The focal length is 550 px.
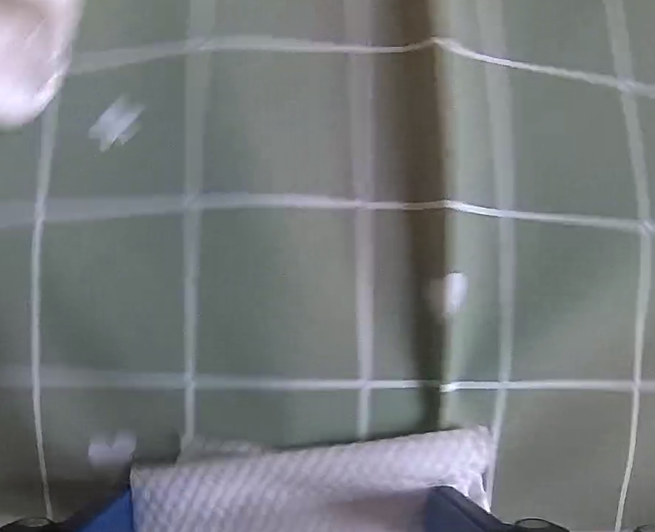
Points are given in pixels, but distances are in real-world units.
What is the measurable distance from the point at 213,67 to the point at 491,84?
0.281 ft

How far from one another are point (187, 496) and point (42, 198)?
0.341 feet

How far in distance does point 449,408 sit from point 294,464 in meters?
0.046

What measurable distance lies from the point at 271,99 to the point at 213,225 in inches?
1.67

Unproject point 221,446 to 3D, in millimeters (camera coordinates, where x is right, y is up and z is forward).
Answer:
(-30, -51, 150)

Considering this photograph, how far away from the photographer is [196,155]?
0.161 meters

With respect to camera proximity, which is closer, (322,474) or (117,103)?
(322,474)

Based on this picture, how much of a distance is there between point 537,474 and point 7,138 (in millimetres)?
203

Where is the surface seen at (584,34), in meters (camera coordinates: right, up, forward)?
(0.090, 0.084, 0.168)

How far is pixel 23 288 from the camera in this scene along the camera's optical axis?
157mm

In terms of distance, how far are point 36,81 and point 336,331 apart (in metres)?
0.111

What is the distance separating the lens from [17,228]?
159mm

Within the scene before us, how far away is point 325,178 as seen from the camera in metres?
0.160

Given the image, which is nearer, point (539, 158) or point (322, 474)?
point (322, 474)

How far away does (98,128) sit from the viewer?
0.534 feet

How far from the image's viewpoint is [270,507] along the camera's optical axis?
13.2 cm

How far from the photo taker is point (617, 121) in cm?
16.4

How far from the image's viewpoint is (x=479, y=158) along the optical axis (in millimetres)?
158

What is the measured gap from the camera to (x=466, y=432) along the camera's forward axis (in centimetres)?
14.6

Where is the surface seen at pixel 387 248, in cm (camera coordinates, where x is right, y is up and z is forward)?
(1.7, 0.5, 15.7)
